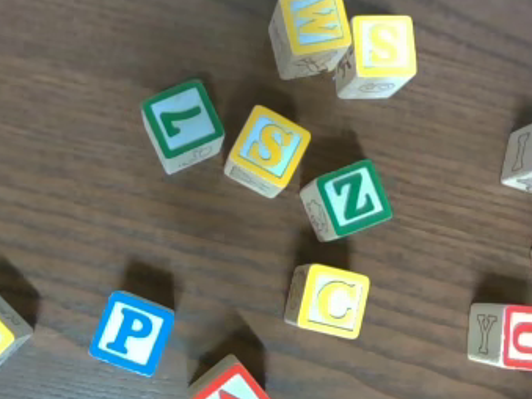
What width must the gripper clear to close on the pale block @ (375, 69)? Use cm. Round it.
3 cm
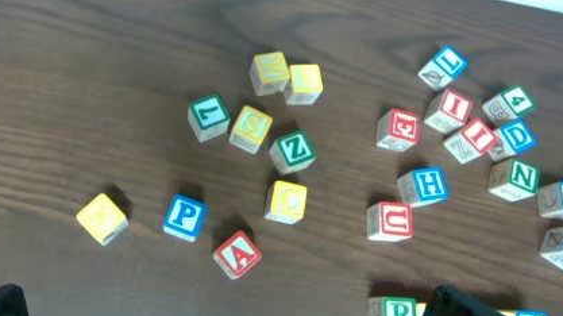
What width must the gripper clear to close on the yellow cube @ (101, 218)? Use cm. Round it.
4 cm
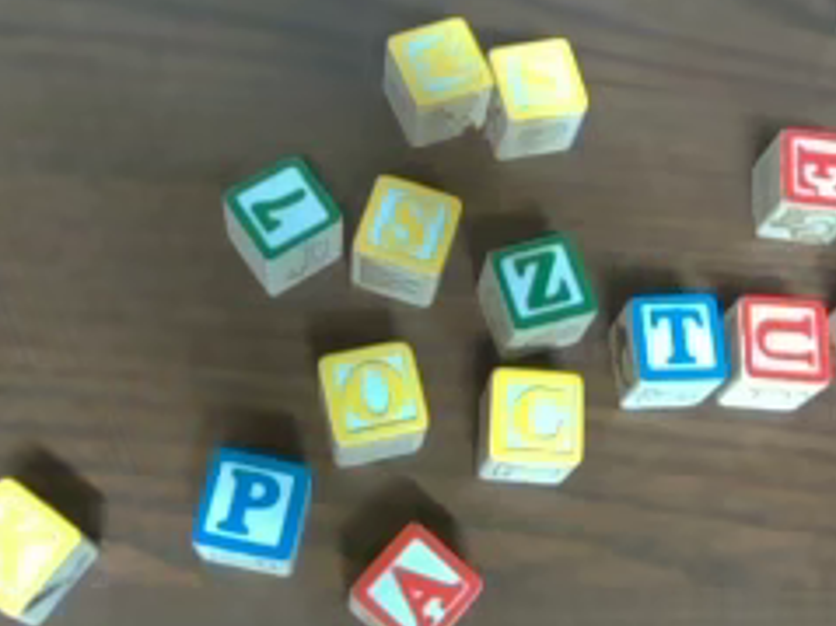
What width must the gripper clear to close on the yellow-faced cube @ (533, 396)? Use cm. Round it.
3 cm
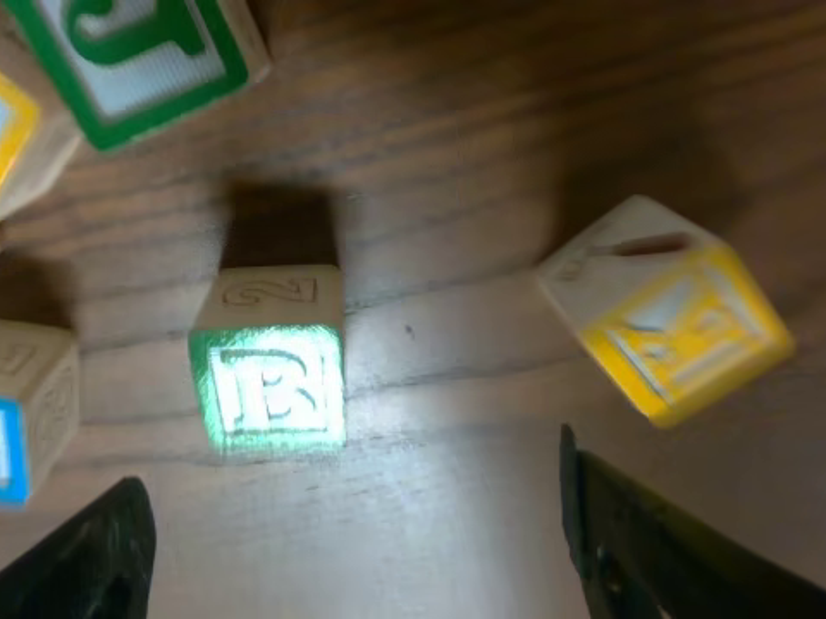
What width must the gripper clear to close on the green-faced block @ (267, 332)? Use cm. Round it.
3 cm
